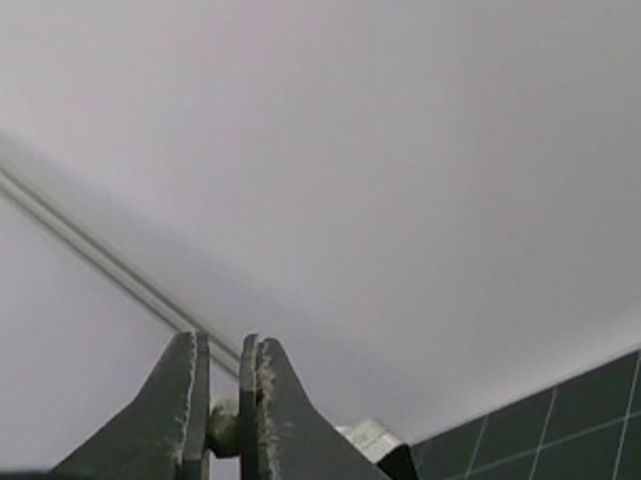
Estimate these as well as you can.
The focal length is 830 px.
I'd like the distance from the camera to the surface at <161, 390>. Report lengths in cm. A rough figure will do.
Approx. 12 cm.
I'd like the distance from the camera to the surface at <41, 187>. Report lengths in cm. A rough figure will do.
Approx. 105 cm.
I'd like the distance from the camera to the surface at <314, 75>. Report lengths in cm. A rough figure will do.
Approx. 76 cm.
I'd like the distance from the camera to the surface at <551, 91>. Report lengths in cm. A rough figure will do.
Approx. 68 cm.
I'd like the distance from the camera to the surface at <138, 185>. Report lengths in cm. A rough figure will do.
Approx. 97 cm.
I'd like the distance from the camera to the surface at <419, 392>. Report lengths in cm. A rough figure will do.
Approx. 100 cm.
